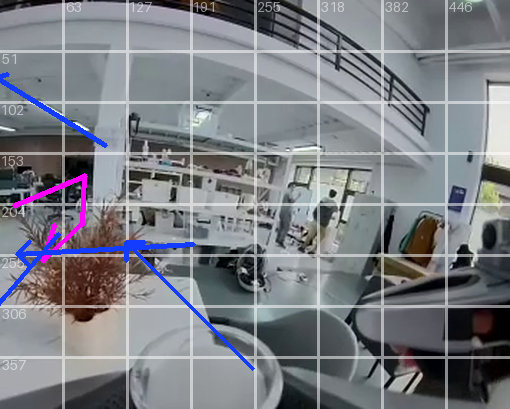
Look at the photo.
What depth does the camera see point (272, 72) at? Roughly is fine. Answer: approx. 2.4 meters
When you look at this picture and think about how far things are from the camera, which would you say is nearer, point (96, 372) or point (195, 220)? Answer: point (96, 372)
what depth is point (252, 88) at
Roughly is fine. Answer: approx. 2.8 meters
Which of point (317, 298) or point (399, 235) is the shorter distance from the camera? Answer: point (317, 298)
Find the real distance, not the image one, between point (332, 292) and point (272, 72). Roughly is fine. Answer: approx. 2.8 meters
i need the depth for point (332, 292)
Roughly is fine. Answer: approx. 2.9 meters
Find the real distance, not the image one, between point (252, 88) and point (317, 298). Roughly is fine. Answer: approx. 2.8 meters
